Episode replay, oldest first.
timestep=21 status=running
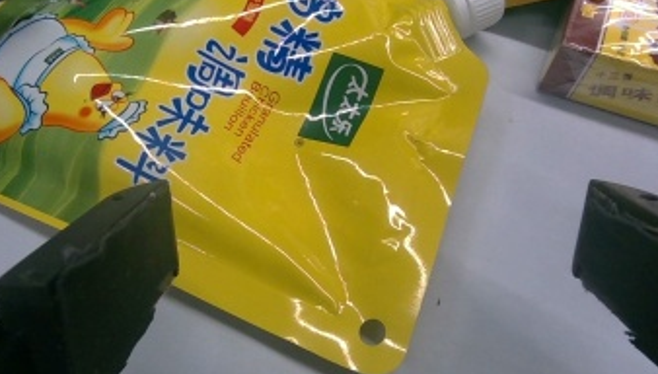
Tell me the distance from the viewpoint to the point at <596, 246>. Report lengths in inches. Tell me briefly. 3.2 inches.
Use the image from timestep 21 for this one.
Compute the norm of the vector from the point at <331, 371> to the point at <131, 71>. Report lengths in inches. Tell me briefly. Close to 4.7 inches.
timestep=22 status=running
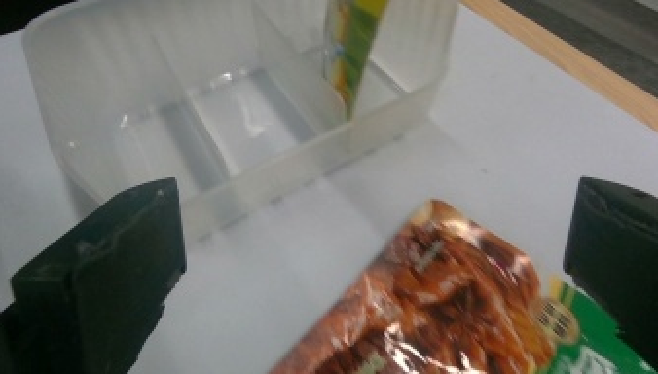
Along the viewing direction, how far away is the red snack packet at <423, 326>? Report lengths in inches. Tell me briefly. Roughly 8.6 inches from the viewpoint.
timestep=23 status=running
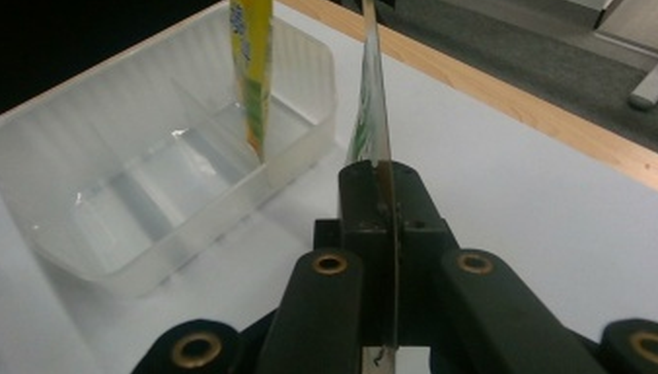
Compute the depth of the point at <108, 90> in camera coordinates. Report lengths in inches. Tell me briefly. It's about 13.5 inches away.
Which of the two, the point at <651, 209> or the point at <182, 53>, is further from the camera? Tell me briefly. The point at <182, 53> is further.
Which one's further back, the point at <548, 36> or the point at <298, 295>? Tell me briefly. Farther: the point at <548, 36>
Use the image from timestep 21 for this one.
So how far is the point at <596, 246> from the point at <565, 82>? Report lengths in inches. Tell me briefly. Best guess: 3.5 inches.
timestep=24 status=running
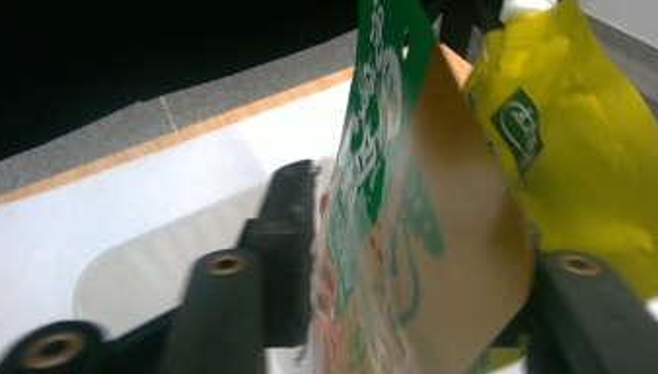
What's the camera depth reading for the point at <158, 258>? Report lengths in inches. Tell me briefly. I'd estimate 9.9 inches.
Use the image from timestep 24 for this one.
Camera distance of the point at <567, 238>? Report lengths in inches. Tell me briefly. It's roughly 5.2 inches from the lens.
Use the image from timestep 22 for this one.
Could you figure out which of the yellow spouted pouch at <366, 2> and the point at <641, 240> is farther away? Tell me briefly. The yellow spouted pouch at <366, 2>, by depth.
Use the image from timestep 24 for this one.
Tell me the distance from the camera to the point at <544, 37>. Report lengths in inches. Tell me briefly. I'd estimate 6.2 inches.
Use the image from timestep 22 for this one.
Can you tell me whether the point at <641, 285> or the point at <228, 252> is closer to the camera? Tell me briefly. The point at <641, 285> sits closer.
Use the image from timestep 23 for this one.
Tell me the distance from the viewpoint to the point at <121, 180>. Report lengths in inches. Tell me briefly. The point at <121, 180> sits about 15.0 inches away.
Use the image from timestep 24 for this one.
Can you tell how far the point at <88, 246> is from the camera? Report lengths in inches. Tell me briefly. I'd say 13.6 inches.
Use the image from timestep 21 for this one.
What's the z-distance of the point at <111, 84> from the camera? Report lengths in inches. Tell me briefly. I'd say 5.7 inches.
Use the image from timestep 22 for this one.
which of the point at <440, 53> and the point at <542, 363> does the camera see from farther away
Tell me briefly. That would be the point at <440, 53>.
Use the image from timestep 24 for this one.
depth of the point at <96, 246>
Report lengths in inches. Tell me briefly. The camera is 13.6 inches from the point at <96, 246>.
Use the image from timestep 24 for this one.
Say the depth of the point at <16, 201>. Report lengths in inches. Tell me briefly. 14.9 inches.
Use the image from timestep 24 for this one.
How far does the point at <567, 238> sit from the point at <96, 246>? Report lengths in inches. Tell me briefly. I get 13.4 inches.
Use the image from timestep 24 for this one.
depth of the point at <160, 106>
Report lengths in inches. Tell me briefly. Maybe 56.0 inches.
